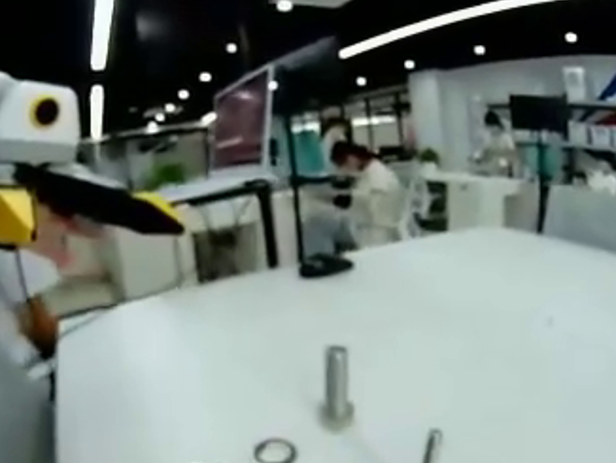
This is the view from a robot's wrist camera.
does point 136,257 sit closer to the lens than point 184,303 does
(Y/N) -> N.
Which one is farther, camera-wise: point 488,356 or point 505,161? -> Point 505,161.
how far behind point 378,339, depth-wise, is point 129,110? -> 4346 millimetres.
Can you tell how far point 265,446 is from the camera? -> 270 millimetres.
